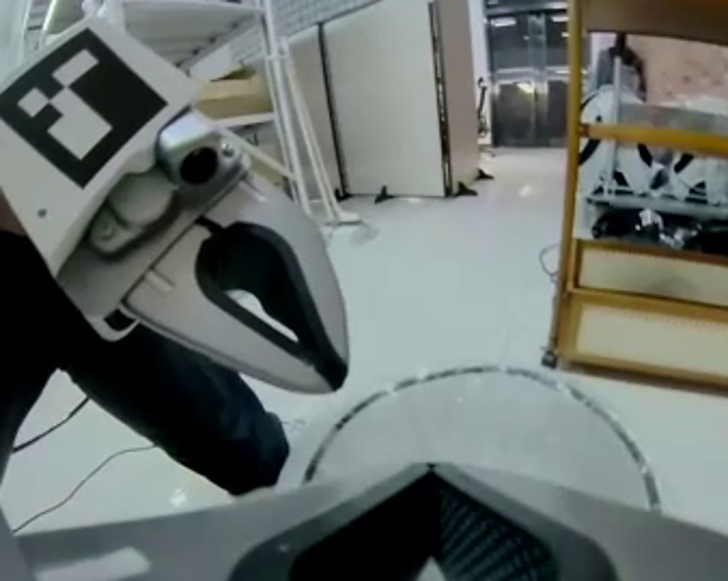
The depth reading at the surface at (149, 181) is 13.0 cm.
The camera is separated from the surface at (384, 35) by 177.9 cm.
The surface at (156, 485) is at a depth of 45.6 cm.
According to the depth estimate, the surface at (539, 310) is 75.9 cm from the camera.
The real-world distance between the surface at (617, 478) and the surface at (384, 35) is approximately 237.3 cm.
